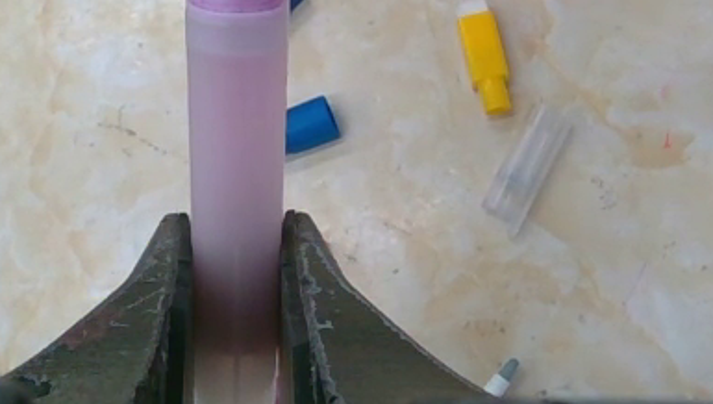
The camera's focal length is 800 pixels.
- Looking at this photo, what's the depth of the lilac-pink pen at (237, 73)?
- 0.105 m
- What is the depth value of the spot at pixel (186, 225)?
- 0.133 m
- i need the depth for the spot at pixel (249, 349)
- 0.127 m
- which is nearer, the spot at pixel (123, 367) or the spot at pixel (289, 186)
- the spot at pixel (123, 367)
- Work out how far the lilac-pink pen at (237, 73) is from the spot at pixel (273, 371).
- 0.052 m
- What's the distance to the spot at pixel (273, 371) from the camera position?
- 0.132 m
